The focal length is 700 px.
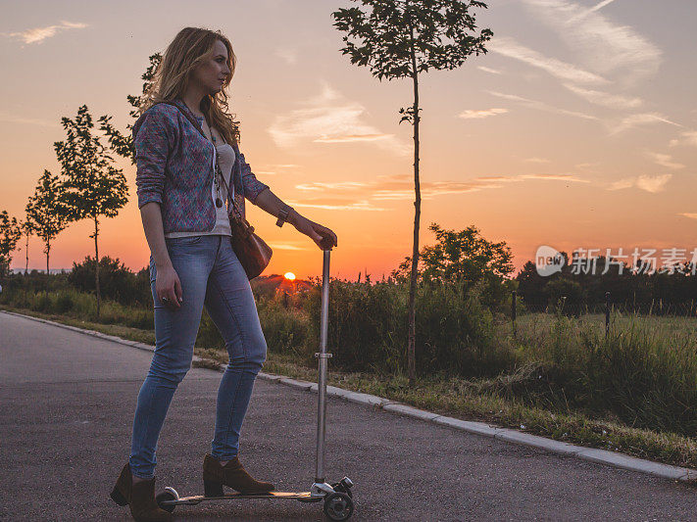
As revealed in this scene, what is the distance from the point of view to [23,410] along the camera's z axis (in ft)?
21.2

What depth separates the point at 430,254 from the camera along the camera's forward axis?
69742mm

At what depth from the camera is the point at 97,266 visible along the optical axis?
890 inches

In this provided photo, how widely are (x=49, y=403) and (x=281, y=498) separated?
176 inches

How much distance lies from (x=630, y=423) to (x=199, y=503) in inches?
196

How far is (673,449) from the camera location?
4.48 metres

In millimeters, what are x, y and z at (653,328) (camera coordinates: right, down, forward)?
(3472, 771, 7917)

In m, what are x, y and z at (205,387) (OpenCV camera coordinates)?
(-1.61, 1.42, 7.90)

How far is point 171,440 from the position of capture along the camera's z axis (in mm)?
5054

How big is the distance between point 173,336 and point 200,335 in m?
10.7

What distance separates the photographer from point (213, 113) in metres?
3.46

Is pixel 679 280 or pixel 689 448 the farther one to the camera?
pixel 679 280

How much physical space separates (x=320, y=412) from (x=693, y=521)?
1875 millimetres

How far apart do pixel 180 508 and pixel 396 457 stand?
1567mm

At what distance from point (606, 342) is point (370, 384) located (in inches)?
106

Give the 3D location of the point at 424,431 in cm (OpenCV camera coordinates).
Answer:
(59, 132, 541)

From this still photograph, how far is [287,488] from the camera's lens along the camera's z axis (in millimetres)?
3860

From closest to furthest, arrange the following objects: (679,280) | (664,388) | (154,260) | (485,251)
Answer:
1. (154,260)
2. (664,388)
3. (679,280)
4. (485,251)

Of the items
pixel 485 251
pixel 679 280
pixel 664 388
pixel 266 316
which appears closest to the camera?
pixel 664 388

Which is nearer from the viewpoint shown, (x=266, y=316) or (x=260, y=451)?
(x=260, y=451)

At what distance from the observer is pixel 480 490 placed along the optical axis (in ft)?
12.6

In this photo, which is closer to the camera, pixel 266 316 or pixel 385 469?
pixel 385 469

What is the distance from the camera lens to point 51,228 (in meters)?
37.0
